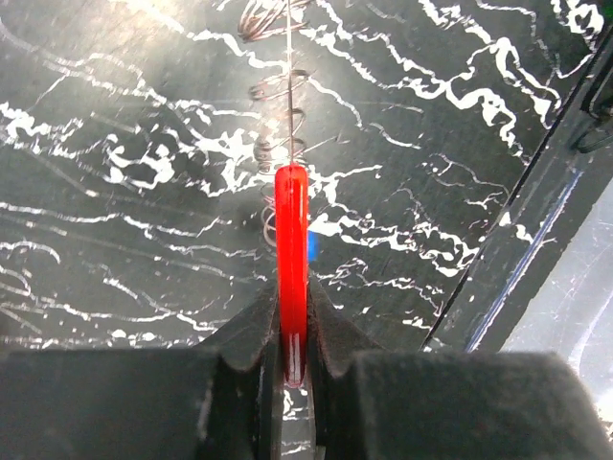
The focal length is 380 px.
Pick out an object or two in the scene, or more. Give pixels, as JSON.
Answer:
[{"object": "keyring", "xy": [291, 259]}]

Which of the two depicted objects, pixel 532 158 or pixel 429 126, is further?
pixel 532 158

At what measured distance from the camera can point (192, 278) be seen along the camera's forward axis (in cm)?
29.3

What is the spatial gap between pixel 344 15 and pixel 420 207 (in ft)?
0.56

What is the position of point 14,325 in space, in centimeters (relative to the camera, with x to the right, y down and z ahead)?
(-19.9, 6.5, 26.0)

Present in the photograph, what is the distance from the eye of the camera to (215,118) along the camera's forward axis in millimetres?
254

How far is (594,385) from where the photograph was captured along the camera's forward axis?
61.6cm

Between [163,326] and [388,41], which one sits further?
[163,326]

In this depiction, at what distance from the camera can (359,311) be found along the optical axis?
1.201 ft

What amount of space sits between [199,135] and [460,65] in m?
0.21

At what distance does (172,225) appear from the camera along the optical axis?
0.891ft

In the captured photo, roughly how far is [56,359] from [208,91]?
9.47 inches

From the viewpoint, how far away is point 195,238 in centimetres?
28.1

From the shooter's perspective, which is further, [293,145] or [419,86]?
[419,86]

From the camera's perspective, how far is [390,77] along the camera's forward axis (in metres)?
0.29

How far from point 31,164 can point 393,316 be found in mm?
330

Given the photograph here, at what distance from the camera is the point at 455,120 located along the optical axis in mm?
320

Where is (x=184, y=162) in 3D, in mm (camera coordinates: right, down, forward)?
(-79, -48, 258)
